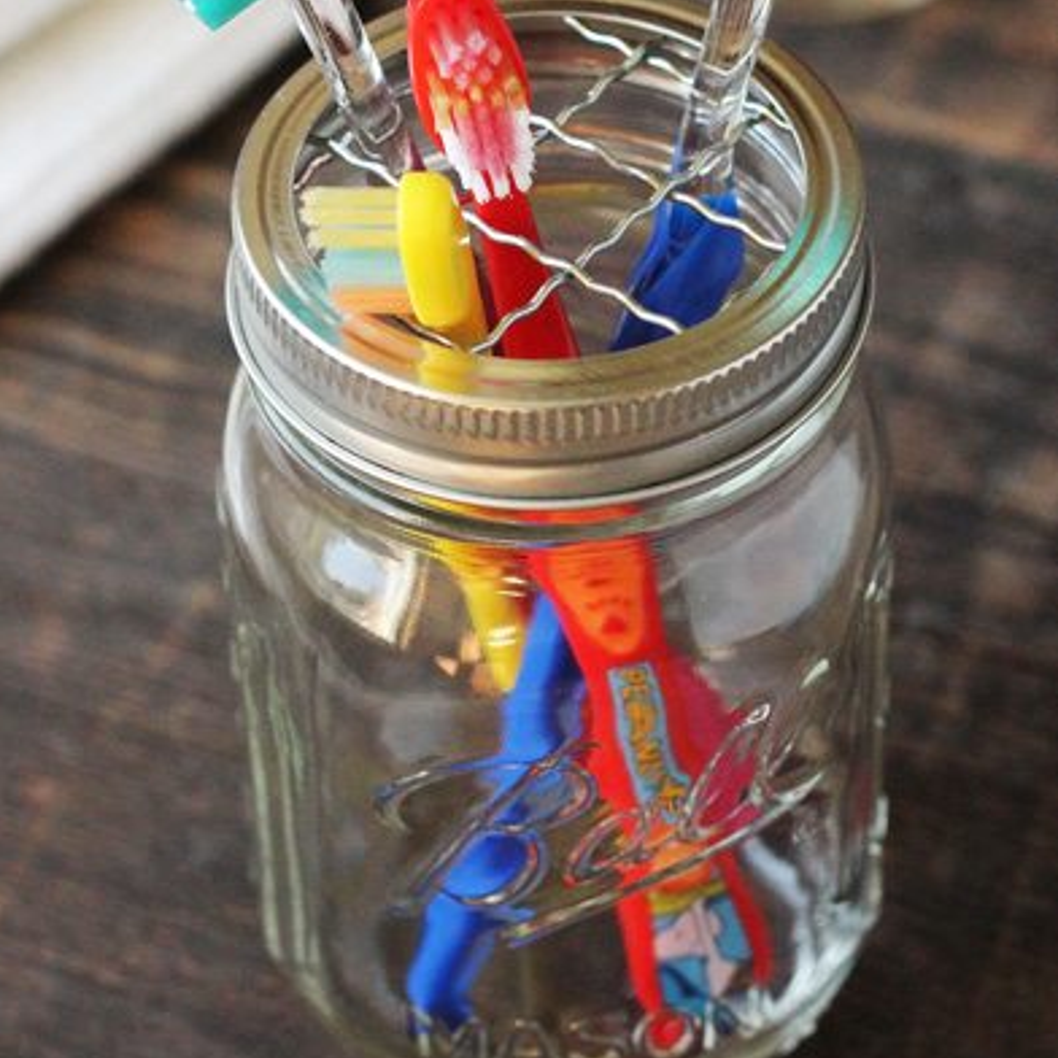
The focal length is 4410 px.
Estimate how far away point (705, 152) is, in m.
0.515
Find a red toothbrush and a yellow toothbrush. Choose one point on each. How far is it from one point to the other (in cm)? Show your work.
Red toothbrush: at (595, 578), depth ≈ 51.7 cm
Yellow toothbrush: at (438, 300), depth ≈ 50.1 cm
Offset in the image plane ≈ 3.8 cm
Depth offset = 51.7 − 50.1 = 1.6 cm
Straight-line distance = √(offset in the image plane² + depth offset²) = √(3.8² + 1.6²) = 4.1 cm
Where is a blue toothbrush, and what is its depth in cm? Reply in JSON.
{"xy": [697, 263], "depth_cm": 51.2}
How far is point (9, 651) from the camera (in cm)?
64.3
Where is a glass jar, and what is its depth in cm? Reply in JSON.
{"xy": [562, 611], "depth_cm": 52.0}
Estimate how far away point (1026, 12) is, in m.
0.727
